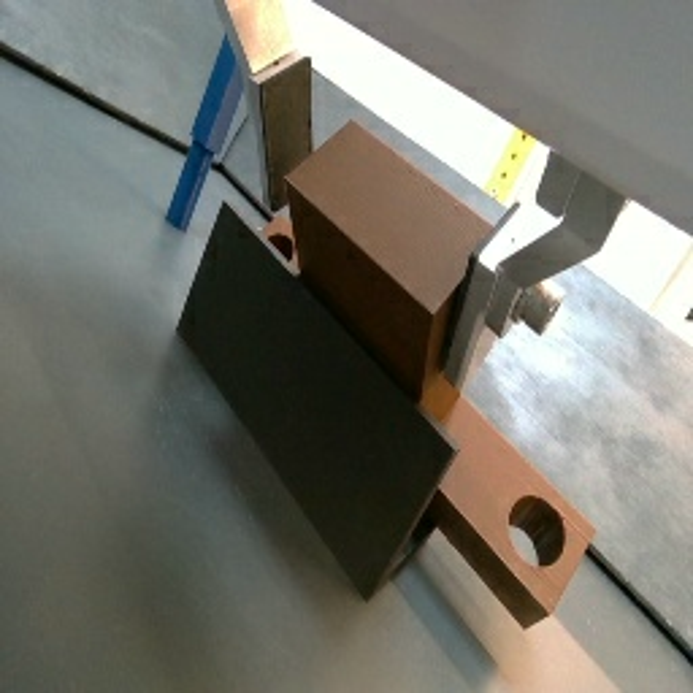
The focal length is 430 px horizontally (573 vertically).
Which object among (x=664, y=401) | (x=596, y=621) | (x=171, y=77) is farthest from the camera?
(x=171, y=77)

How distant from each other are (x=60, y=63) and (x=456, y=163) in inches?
17.44

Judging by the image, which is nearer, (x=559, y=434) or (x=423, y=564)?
(x=423, y=564)

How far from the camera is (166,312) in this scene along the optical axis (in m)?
0.19

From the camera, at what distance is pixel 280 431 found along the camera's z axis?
15.7cm

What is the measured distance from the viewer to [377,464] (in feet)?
0.45

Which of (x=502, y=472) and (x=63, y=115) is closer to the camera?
(x=502, y=472)

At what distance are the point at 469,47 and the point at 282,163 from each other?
92mm

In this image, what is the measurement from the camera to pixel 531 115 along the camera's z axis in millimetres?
63

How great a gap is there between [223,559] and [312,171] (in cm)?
9.1

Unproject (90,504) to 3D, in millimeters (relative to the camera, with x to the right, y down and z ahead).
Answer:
(-61, 29, 104)

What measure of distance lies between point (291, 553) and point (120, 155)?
293 mm

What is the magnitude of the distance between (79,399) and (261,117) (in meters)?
0.09

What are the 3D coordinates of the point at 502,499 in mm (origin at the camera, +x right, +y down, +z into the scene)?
(61, 42, 158)

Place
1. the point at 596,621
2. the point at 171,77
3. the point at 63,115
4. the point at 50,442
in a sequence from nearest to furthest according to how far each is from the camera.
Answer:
the point at 50,442, the point at 596,621, the point at 63,115, the point at 171,77

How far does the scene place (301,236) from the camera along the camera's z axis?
0.14 m

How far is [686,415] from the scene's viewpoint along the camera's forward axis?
1.144 feet

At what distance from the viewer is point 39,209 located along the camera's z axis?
19.2 cm

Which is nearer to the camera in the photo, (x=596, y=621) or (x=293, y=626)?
(x=293, y=626)

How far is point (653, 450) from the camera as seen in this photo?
1.099ft

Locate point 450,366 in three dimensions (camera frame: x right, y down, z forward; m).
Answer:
(0.033, 0.004, 0.125)

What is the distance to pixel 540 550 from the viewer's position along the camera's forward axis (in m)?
0.16

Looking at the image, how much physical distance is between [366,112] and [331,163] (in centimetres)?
45.6
